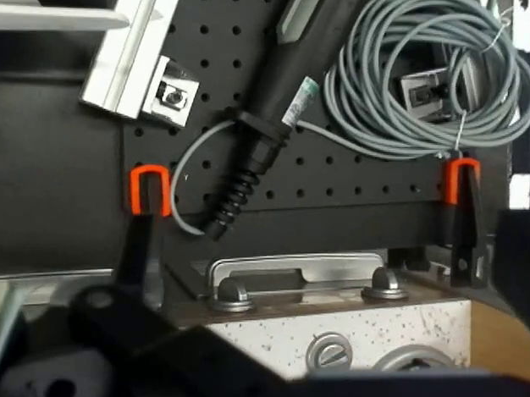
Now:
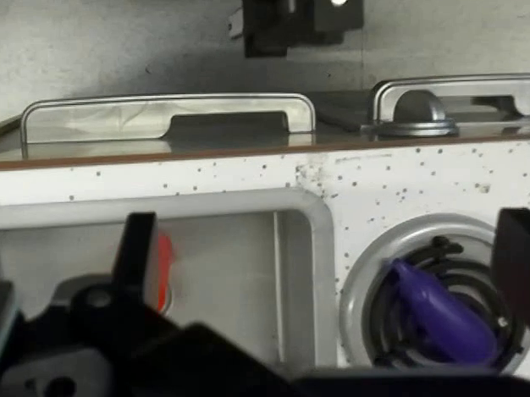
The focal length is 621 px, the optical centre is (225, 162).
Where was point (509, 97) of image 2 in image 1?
[298, 269]
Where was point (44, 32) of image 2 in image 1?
out of view
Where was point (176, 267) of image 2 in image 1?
out of view
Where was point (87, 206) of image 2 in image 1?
hidden
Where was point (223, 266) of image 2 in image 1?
out of view
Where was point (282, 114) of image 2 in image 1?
hidden
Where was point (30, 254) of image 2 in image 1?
out of view
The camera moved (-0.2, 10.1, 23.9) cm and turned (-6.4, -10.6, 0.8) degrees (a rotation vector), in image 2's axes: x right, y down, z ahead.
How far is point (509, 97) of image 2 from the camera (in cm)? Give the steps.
In image 1: (298, 269)
Lens distortion: small
With the camera's turn undone = (298, 269) rotated by (6.4, 10.6, -0.8) degrees = (418, 199)
Parallax in y = 199 - 97 = 102 px
Pixels from centre = 199 - 162 = 37 px
Depth = (focal length × move down - pixels from centre × move ahead) / parallax = (621 × 10.1 - 37 × 23.9) / 102 = (6272.1 - 884.3) / 102 = 5387.8 / 102 = 52.8 cm
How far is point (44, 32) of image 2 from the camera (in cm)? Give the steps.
In image 1: out of view, so can't triangulate
Estimated depth ≈ 92.6 cm
